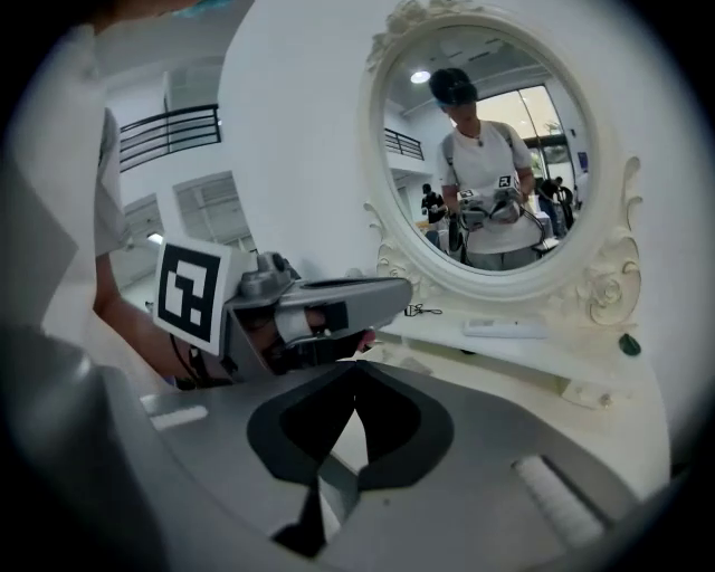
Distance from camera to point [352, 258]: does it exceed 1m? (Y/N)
N.
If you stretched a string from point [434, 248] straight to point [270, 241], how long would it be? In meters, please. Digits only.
1.292
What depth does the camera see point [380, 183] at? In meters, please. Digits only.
0.406
